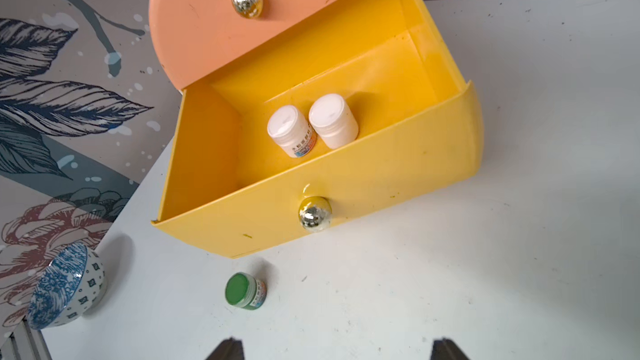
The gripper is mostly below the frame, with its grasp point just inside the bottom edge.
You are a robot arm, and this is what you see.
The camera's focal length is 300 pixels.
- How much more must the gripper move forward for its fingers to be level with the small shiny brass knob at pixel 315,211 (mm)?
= 105
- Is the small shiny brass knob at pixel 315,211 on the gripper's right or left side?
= left
